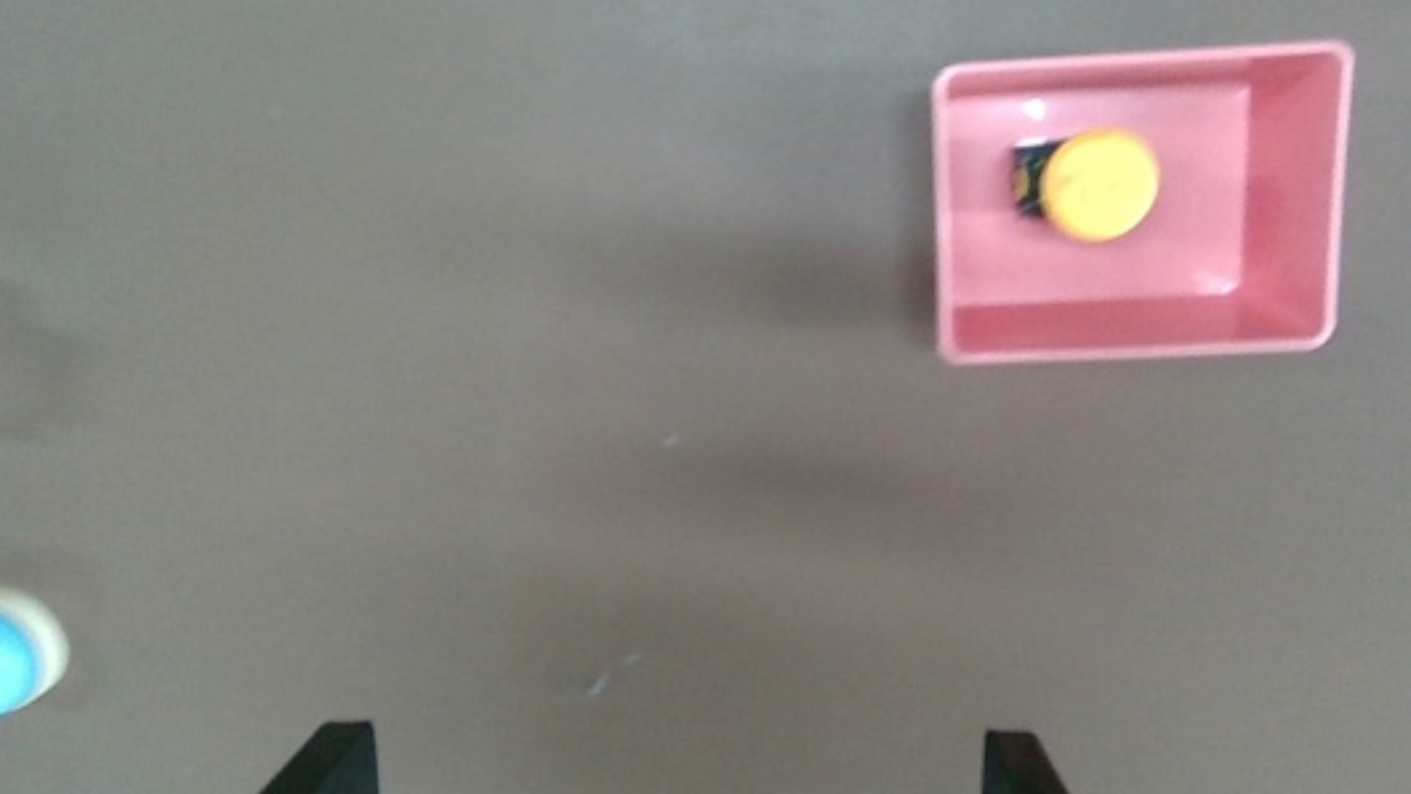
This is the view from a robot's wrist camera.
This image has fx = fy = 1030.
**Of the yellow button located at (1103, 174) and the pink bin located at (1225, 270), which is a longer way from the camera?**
pink bin

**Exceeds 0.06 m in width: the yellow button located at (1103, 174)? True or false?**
false

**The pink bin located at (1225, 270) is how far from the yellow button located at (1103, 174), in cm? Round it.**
12

